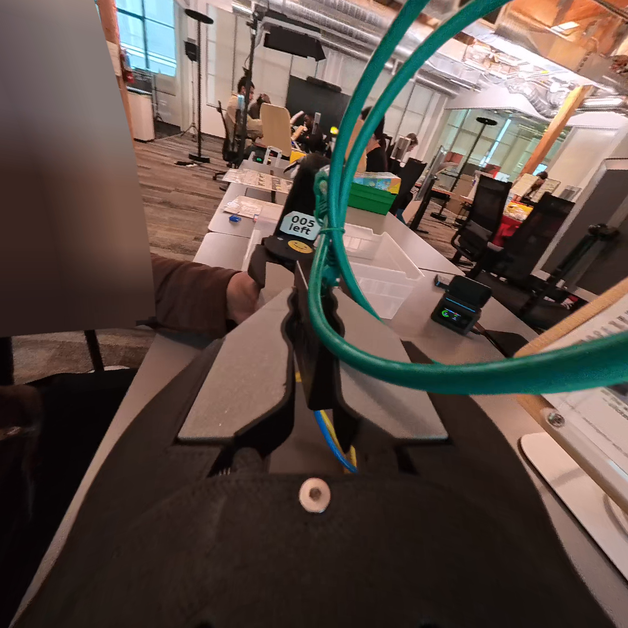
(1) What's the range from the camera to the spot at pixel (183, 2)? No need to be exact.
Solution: 4.9 meters
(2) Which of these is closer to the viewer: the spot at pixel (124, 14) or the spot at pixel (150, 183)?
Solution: the spot at pixel (150, 183)
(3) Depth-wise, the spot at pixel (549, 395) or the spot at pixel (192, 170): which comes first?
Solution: the spot at pixel (549, 395)
